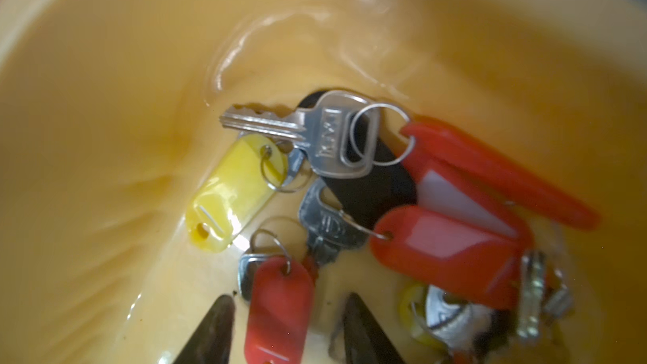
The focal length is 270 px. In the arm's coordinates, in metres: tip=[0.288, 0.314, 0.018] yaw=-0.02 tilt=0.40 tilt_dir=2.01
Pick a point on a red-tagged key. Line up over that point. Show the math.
Red-tagged key: pixel (279, 324)
Going straight down, the gripper lands at: (289, 301)
Gap right in the image ≈ -0.003 m
Gap up in the image ≈ -0.005 m
Image right, in the arm's axes = (cos(yaw), sin(yaw)) = (cos(-0.02), sin(-0.02)) = (1.000, -0.020)
Image up, in the arm's axes = (-sin(yaw), cos(yaw)) = (0.020, 1.000)
Move = gap right × image right + gap up × image up = -0.003 × (1.000, -0.020) + (-0.005) × (0.020, 1.000) = (-0.003, -0.005) m
New position = tip + move = (0.288, 0.314) + (-0.003, -0.005) = (0.285, 0.309) m
Length of the move = √((-0.003)² + (-0.005)²) = 0.006 m
Lined up to begin with (within 0.02 m)? 0.006 < 0.02, so yes
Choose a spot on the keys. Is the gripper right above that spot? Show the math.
Keys: pixel (326, 143)
Going straight down, the gripper lands at: (289, 301)
Gap right in the image ≈ 0.012 m
Gap up in the image ≈ 0.053 m
Image right, in the arm's axes = (cos(yaw), sin(yaw)) = (cos(-0.02), sin(-0.02)) = (1.000, -0.020)
Image up, in the arm's axes = (-sin(yaw), cos(yaw)) = (0.020, 1.000)
Move = gap right × image right + gap up × image up = 0.012 × (1.000, -0.020) + 0.053 × (0.020, 1.000) = (0.013, 0.053) m
New position = tip + move = (0.288, 0.314) + (0.013, 0.053) = (0.301, 0.367) m
Length of the move = √(0.013² + 0.053²) = 0.055 m
Lined up (within 0.02 m)? 0.055 ≥ 0.02, so no
